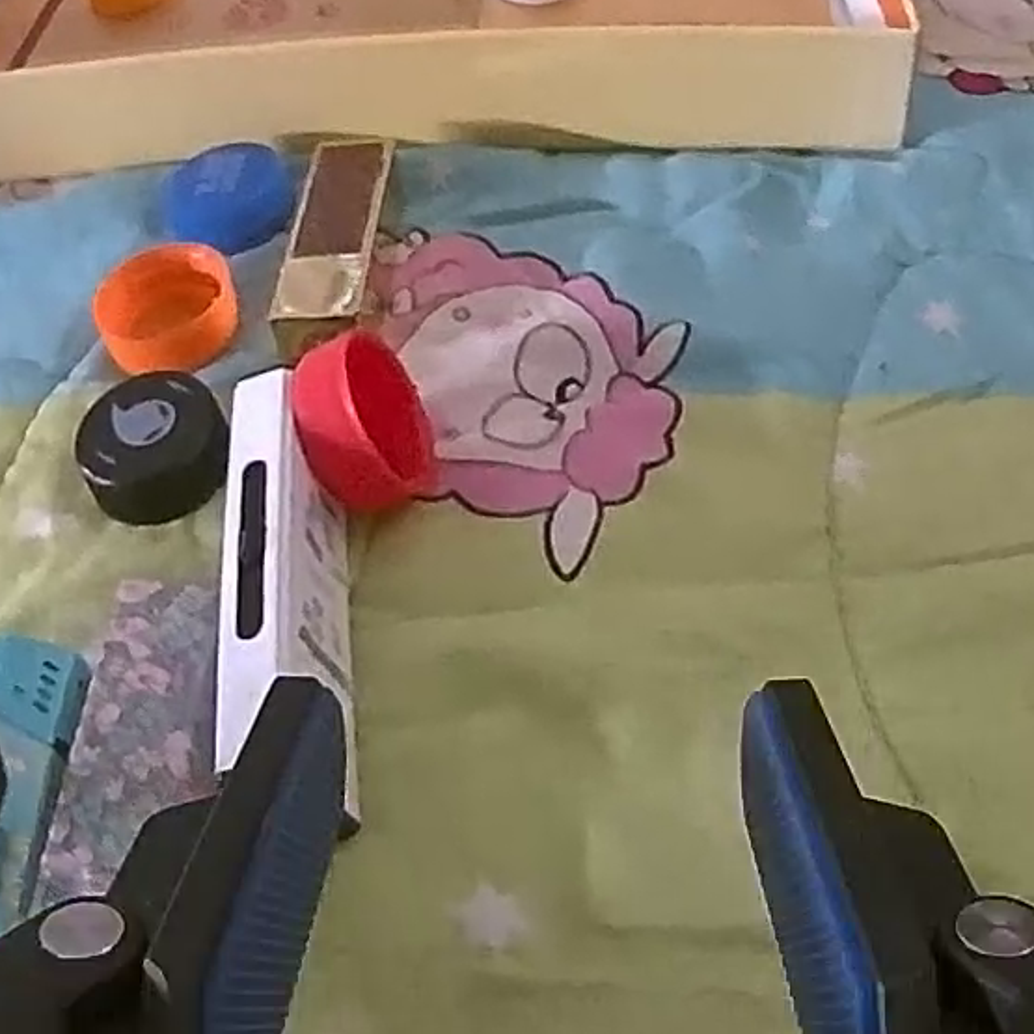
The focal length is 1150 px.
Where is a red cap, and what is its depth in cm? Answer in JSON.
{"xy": [360, 416], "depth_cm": 19.0}
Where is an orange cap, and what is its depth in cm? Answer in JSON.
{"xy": [163, 306], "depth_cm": 24.1}
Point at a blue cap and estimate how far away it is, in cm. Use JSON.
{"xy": [224, 198], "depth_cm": 25.2}
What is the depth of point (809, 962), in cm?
8.5
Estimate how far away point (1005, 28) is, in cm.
31.3
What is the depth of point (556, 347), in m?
0.226
